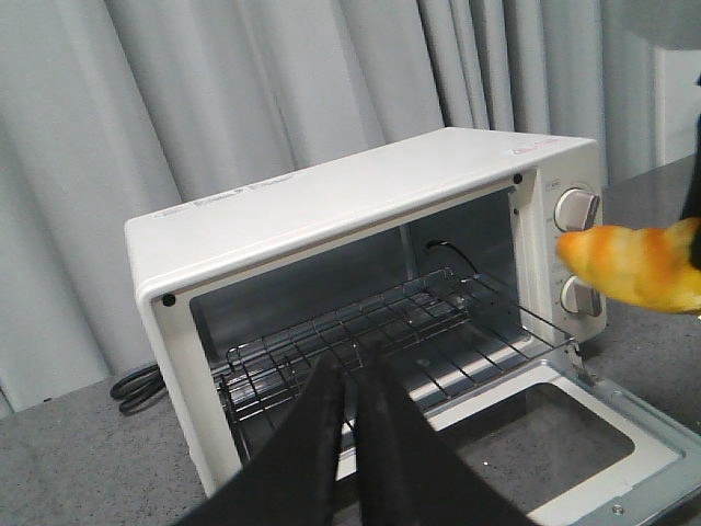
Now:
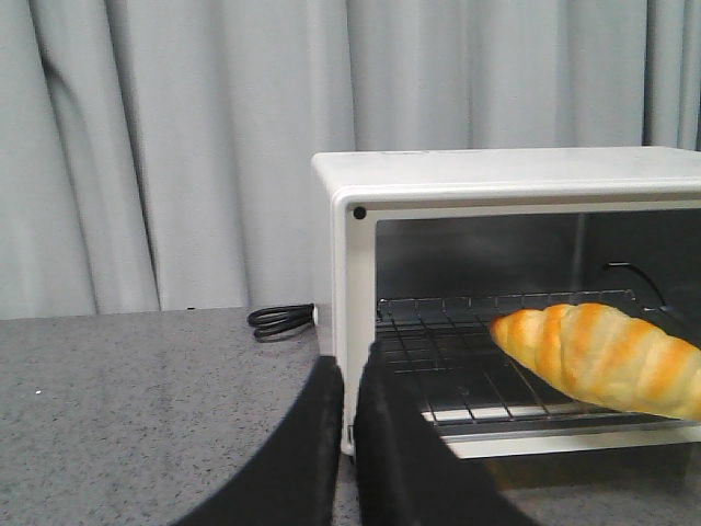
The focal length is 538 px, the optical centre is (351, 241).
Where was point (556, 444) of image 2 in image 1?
hidden
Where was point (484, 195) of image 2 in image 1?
[282, 250]
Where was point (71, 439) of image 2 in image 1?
out of view
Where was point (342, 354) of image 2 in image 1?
[192, 434]
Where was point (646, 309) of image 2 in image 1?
[463, 281]
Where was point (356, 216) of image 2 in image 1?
[166, 304]
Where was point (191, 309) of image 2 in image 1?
[47, 400]
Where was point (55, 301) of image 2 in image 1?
out of view
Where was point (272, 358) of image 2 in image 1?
[144, 430]
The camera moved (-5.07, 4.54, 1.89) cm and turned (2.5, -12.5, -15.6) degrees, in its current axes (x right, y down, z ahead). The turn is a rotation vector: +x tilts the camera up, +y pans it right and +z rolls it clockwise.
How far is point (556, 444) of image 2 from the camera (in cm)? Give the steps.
In image 1: hidden, so can't triangulate
Depth ≈ 35.2 cm
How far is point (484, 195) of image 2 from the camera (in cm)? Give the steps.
In image 1: (282, 250)
Lens distortion: small
Without the rotation = (282, 250) rotated by (-2.5, 12.5, 15.6) degrees = (395, 270)
Shift in x = 395 - 484 = -89 px
Pixels from centre = 395 - 351 = 44 px
Depth = (focal length * move right - pixels from centre * move ahead) / shift = (538 * (-5.07) - 44 * 1.89) / (-89) = (-2727.66 - 83.16) / (-89) = -2810.82 / (-89) = 31.6 cm
